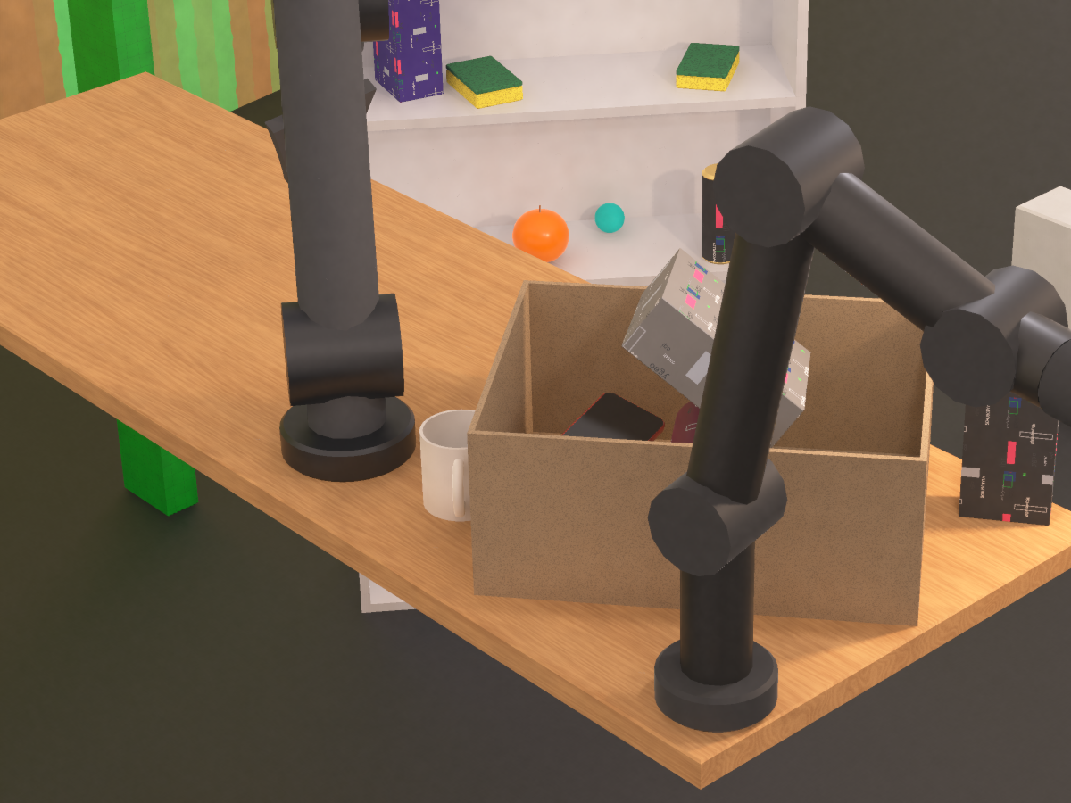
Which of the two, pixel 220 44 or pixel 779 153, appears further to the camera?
pixel 220 44

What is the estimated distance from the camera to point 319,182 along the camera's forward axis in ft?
8.170

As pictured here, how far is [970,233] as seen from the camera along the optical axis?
4960 mm

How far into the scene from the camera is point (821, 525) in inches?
91.18

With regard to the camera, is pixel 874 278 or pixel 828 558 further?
pixel 828 558

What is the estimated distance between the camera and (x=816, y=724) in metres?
3.635

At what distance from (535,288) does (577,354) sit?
81mm

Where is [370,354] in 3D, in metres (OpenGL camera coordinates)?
(-0.158, 0.045, -2.544)

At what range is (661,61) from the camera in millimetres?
3683

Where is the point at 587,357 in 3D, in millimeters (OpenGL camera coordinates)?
(51, 43, -2610)

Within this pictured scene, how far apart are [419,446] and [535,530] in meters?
0.312

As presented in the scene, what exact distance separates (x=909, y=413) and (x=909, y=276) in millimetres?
626

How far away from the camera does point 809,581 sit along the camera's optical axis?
7.697 feet

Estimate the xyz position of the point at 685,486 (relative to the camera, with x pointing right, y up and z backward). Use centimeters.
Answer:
(12.1, -6.8, -212.7)

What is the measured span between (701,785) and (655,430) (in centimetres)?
45.4

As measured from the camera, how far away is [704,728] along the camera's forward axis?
7.272 ft

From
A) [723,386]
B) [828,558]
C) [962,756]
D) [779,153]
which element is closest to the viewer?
[779,153]

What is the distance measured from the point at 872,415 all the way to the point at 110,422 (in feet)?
6.892

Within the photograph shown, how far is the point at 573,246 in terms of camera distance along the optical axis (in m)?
3.760

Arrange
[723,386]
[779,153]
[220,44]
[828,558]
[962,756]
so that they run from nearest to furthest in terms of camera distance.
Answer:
1. [779,153]
2. [723,386]
3. [828,558]
4. [962,756]
5. [220,44]

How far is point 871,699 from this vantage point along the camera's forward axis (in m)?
3.684

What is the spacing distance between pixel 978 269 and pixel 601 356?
234.9 centimetres

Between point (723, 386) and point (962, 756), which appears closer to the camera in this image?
point (723, 386)
